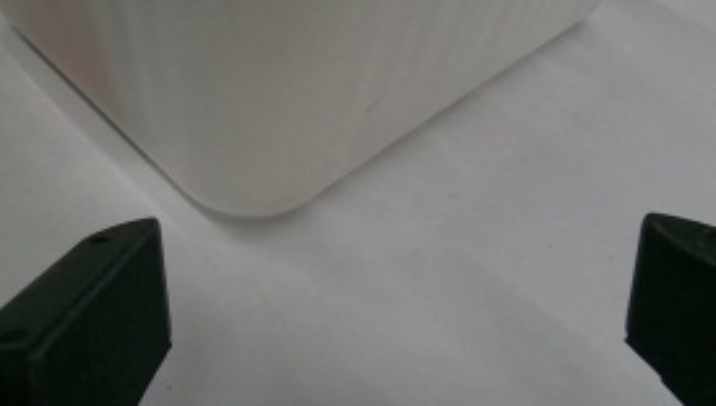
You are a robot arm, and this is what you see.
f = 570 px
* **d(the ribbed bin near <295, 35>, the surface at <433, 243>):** 82 mm.
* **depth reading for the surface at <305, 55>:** 109 mm.
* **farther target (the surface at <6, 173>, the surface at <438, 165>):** The surface at <438, 165>.
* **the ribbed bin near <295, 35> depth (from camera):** 103 mm.
